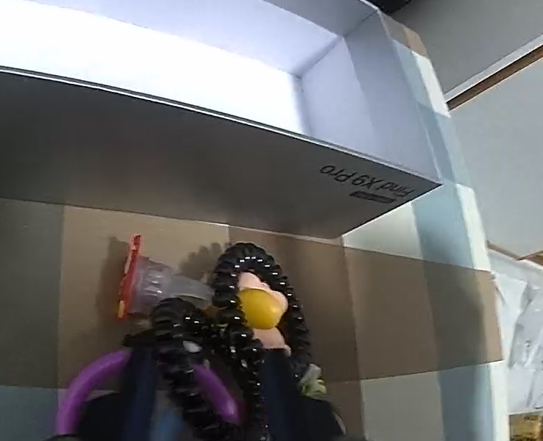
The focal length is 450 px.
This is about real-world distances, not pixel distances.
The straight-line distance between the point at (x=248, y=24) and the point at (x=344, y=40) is 4.9 centimeters.
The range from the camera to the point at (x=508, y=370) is 111.4 centimeters.
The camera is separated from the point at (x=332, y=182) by 14.8 centimeters.
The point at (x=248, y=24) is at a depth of 19.4 centimeters.
